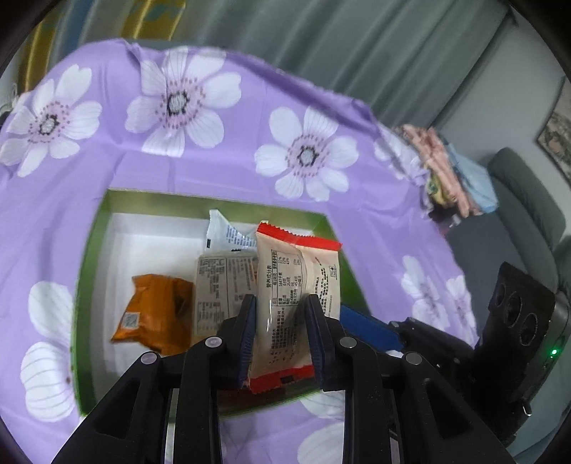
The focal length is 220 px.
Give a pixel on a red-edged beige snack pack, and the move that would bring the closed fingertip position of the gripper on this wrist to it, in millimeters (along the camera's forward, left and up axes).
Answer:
(294,301), offset (-11, -7, 2)

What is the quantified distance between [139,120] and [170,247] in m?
0.274

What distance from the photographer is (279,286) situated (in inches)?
4.63

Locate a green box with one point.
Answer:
[89, 250]

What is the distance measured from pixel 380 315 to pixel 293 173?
33.3 cm

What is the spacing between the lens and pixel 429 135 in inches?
22.89

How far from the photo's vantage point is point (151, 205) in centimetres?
19.6

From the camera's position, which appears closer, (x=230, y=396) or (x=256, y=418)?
(x=230, y=396)

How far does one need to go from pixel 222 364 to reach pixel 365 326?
110 mm

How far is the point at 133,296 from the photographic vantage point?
0.147m

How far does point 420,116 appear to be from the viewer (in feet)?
3.132

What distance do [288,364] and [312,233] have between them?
0.225m

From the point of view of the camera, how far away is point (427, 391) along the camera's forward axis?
2.02 inches

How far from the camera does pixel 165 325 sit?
14.2 centimetres

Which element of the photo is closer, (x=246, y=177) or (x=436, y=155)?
(x=246, y=177)

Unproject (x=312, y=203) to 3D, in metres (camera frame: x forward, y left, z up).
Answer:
(0.426, -0.058, 0.080)

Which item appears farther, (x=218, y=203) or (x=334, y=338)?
(x=218, y=203)

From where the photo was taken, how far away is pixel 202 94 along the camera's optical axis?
12.49 inches

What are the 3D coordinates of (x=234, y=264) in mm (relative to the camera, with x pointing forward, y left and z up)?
(203, 46, -19)
